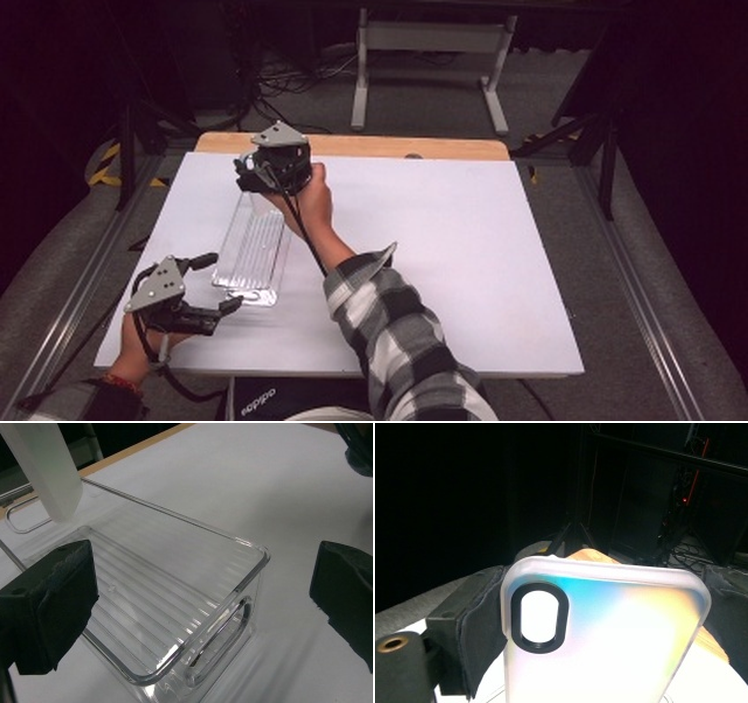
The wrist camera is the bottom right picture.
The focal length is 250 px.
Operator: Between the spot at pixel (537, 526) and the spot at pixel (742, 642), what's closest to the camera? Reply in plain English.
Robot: When the spot at pixel (537, 526) and the spot at pixel (742, 642) are compared by distance to the camera, the closer is the spot at pixel (742, 642).
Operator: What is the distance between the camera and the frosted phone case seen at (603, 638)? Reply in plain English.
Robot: The range from the camera to the frosted phone case seen at (603, 638) is 3 inches.
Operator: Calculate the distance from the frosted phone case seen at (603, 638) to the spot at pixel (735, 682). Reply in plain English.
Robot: Straight-line distance, the frosted phone case seen at (603, 638) to the spot at pixel (735, 682): 11 inches.
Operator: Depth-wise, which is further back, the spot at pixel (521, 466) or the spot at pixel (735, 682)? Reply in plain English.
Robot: Given the spot at pixel (521, 466) and the spot at pixel (735, 682), the farther one from the lens is the spot at pixel (521, 466).
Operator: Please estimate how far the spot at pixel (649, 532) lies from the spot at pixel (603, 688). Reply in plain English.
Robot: The direct distance between the spot at pixel (649, 532) and the spot at pixel (603, 688) works out to 58 inches.
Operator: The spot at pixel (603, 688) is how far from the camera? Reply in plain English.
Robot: The spot at pixel (603, 688) is at a depth of 4 inches.
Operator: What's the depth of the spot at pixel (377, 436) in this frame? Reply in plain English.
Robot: Judging by eye, the spot at pixel (377, 436) is 31 inches from the camera.
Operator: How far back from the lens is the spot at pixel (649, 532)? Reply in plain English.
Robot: The range from the camera to the spot at pixel (649, 532) is 57 inches.
